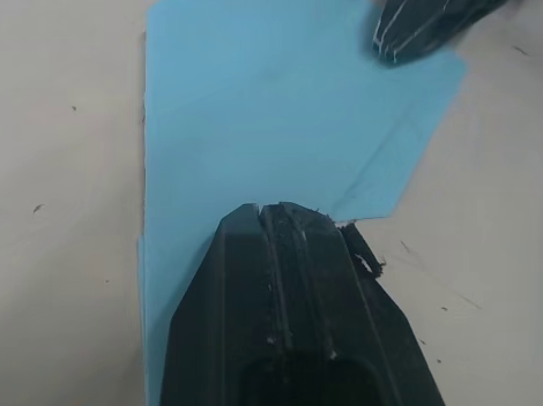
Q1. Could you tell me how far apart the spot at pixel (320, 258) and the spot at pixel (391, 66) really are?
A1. 86 mm

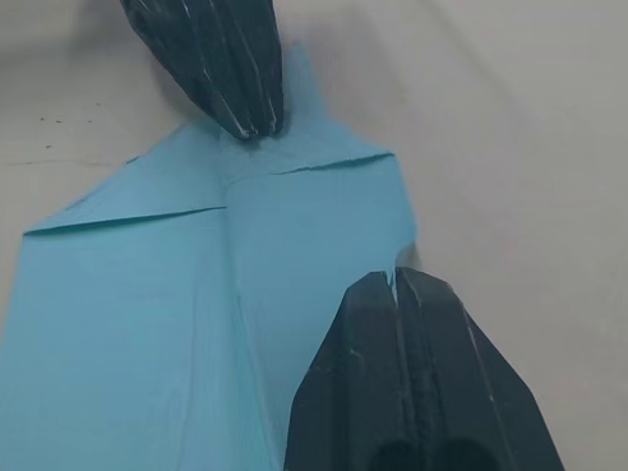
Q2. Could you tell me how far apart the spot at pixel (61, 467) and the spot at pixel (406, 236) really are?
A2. 80 mm

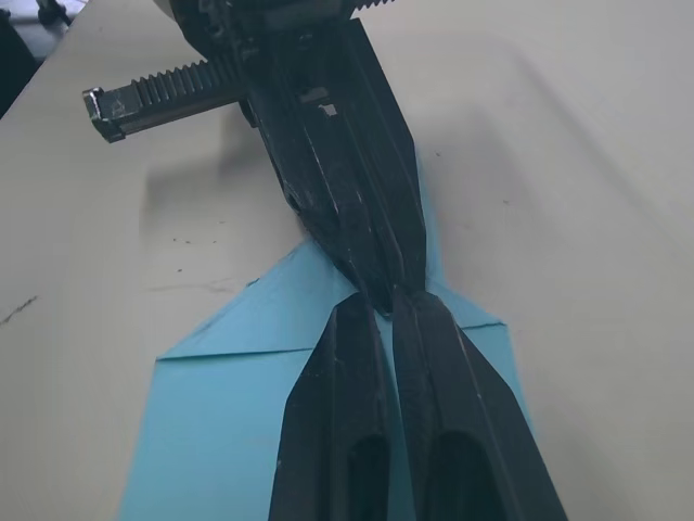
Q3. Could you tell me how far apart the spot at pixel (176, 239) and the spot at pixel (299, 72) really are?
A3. 64 mm

